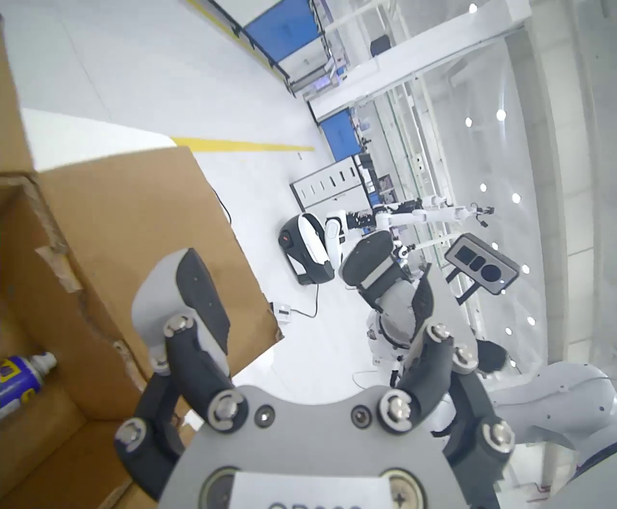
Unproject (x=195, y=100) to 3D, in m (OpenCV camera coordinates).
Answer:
(-0.901, -1.163, 1.673)

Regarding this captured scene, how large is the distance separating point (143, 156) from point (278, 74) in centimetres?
519.7

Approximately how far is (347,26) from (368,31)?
0.461 m

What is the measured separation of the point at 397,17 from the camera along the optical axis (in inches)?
177.43

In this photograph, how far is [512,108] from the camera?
4.356 metres

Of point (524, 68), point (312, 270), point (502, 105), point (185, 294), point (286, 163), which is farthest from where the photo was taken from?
point (502, 105)

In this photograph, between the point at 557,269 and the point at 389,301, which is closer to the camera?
the point at 389,301

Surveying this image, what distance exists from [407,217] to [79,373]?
1958 mm

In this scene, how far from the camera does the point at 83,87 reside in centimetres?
91.6

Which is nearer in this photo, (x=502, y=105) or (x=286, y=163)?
(x=286, y=163)

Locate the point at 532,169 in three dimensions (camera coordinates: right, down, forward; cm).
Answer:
(455.3, -178.3, 452.7)

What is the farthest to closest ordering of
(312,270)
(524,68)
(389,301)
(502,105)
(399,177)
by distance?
(399,177) → (502,105) → (524,68) → (312,270) → (389,301)

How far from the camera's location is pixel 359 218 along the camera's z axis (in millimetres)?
2070

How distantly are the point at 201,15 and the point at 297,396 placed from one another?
363.1 cm

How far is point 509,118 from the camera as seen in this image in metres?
4.509

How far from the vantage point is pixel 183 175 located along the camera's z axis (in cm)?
21.5

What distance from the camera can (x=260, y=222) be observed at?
2012 mm

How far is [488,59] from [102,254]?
6773mm

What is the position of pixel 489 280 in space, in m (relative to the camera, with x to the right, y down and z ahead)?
(0.185, 0.028, 0.238)

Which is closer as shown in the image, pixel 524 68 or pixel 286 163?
pixel 286 163

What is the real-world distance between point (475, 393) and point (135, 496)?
22.8cm

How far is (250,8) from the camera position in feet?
8.472

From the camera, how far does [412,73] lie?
4447mm
